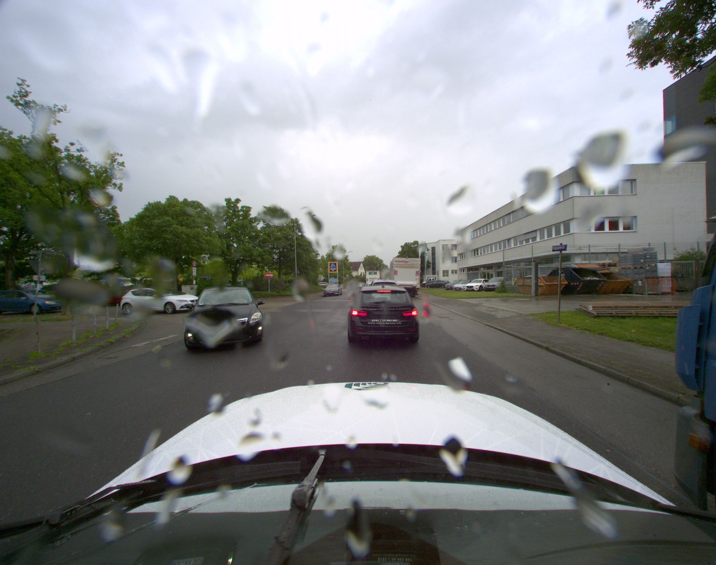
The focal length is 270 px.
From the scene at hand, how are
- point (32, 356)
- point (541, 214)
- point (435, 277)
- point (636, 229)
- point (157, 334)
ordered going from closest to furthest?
point (32, 356), point (157, 334), point (636, 229), point (541, 214), point (435, 277)

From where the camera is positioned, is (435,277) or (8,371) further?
(435,277)

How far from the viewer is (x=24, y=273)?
27.1 metres

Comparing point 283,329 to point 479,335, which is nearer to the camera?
point 479,335

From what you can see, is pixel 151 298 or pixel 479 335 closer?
pixel 479 335

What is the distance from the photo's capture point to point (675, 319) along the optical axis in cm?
163

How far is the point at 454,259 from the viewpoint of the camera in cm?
7648

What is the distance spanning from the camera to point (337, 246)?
74.5m

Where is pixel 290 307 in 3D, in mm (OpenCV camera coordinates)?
(-4498, 1629, 16667)

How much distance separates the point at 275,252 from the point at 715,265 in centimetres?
2935

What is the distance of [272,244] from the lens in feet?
93.6

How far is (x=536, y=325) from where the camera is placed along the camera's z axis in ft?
29.7

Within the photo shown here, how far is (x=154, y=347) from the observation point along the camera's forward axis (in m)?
6.90

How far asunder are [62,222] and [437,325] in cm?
1856

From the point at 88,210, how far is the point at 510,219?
44340 mm

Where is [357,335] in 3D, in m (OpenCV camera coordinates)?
(-0.13, 1.22, 6.04)

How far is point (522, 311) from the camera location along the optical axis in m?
12.3

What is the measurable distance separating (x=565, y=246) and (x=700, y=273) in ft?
27.5

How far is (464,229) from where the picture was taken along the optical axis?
58.1m

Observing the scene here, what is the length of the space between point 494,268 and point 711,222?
4786cm

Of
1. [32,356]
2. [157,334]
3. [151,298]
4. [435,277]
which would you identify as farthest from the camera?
[435,277]

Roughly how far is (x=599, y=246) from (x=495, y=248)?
1811cm

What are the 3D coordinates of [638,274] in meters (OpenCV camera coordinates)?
(20.33, -0.50, 19.74)
